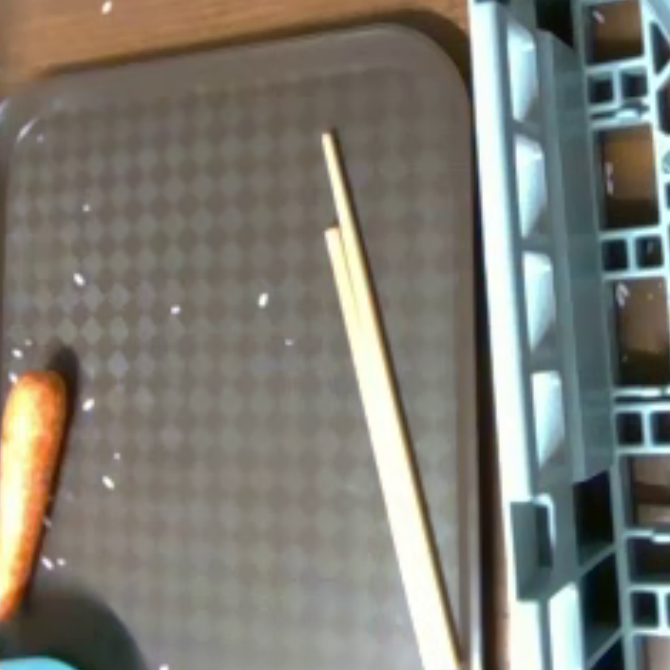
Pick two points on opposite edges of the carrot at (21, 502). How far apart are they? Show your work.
Physical size ≈ 13.7 cm
Opposite edges: (5, 621), (40, 372)
Apparent size = √((40 − 5)² + (621 − 372)²) = 251 px
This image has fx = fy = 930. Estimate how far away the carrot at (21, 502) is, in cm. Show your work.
Distance from the camera = focal length × physical size ÷ apparent size = 930 × 13.7 ÷ 251 = 50.8 cm
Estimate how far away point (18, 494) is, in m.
0.473
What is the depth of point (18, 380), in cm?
47.5
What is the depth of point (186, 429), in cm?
45.4
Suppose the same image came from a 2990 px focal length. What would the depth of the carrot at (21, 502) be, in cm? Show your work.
Distance from the camera = focal length × physical size ÷ apparent size = 2990 × 13.7 ÷ 251 = 163.2 cm
